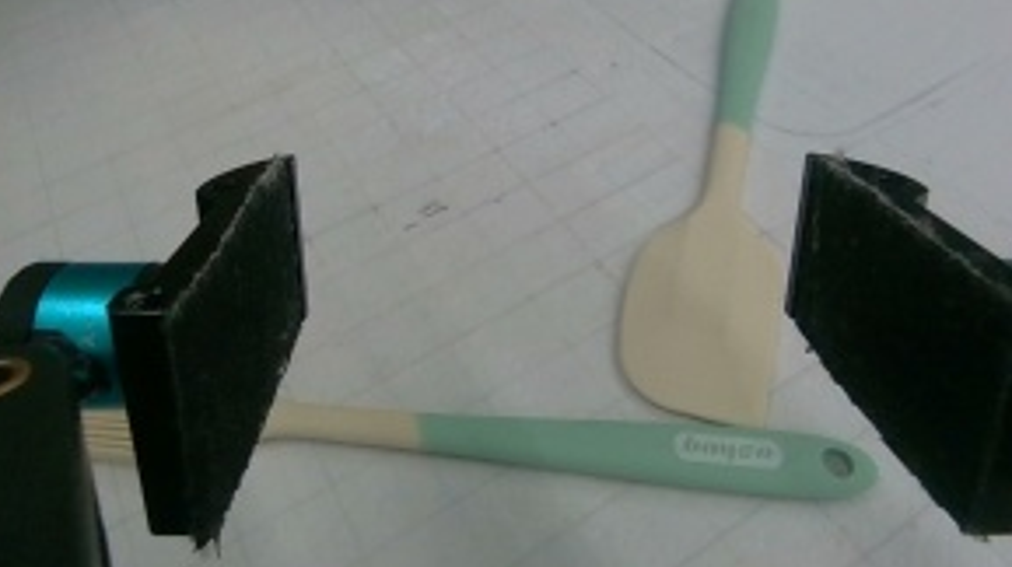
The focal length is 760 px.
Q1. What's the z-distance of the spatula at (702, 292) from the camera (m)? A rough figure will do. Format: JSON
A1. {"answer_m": 0.21}

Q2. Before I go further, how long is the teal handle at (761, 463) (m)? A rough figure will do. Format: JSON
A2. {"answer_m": 0.10}

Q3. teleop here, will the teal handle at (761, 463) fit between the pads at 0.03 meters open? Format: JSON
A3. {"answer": true}

